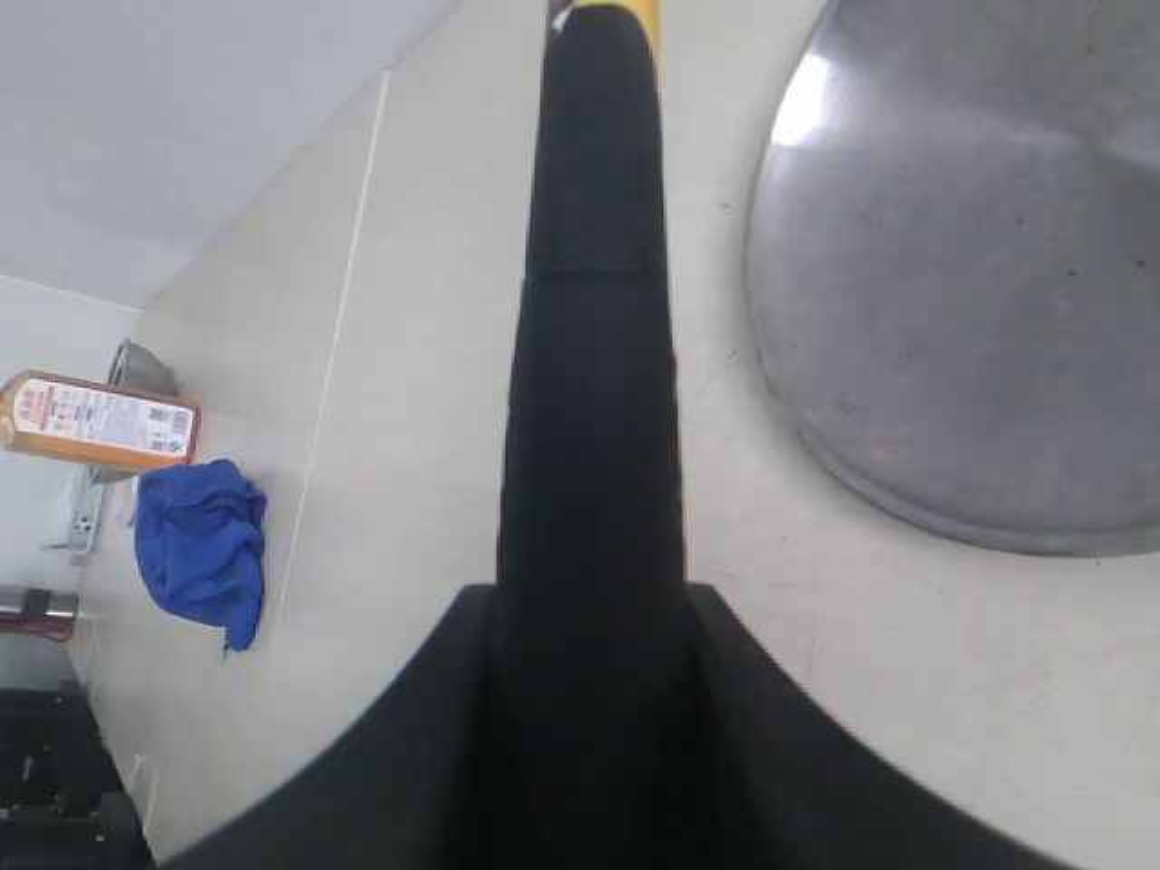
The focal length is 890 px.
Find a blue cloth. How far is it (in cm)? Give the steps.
Location: (200, 512)
Edge pixels: (198, 620), (202, 466)
Apparent size = √((202 − 198)² + (620 − 466)²) = 154 px
Real size ≈ 13.4 cm
Distance from the camera = focal length × real size ÷ apparent size = 890 × 13.4 ÷ 154 = 77.4 cm
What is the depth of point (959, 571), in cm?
22.6
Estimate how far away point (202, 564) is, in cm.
72.0
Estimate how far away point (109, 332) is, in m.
1.788
